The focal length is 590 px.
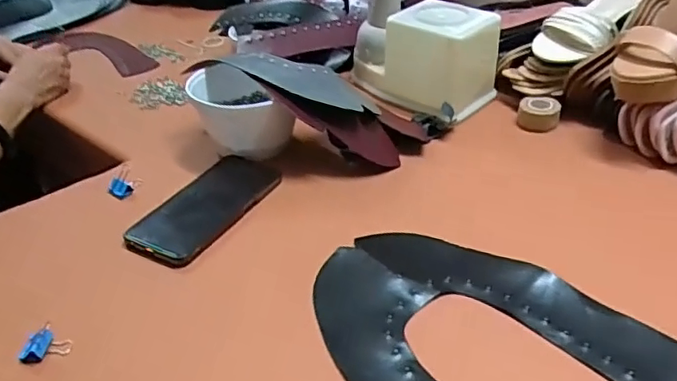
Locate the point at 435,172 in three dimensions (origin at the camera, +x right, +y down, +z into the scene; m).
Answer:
(0.109, -0.021, 0.660)

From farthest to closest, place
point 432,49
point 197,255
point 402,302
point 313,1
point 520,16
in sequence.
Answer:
point 313,1
point 520,16
point 432,49
point 197,255
point 402,302

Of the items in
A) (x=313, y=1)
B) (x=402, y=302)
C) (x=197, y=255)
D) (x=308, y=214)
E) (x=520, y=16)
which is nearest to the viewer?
(x=402, y=302)

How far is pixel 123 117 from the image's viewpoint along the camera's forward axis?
0.923m

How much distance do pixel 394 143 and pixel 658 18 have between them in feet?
1.152

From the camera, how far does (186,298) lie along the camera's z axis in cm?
54.1

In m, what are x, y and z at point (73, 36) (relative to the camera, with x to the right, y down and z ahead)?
(-0.558, -0.325, 1.251)

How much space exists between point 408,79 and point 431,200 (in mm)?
193

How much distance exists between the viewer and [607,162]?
66.0 centimetres

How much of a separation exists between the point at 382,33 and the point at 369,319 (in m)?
0.438

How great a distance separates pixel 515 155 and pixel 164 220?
1.306ft

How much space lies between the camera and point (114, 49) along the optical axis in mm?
1152

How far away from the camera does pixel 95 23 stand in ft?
4.277

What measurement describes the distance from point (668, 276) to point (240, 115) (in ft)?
1.482

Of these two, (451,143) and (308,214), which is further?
(451,143)

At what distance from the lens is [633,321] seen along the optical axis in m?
0.472

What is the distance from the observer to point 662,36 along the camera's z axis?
623 millimetres

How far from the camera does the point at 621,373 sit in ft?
1.399

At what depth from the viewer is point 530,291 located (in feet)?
1.617

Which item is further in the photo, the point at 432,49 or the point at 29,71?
the point at 29,71

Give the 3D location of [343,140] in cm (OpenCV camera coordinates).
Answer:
(0.5, -5.5, 63.9)

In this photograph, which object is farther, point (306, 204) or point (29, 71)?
point (29, 71)

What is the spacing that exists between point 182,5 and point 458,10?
0.777m
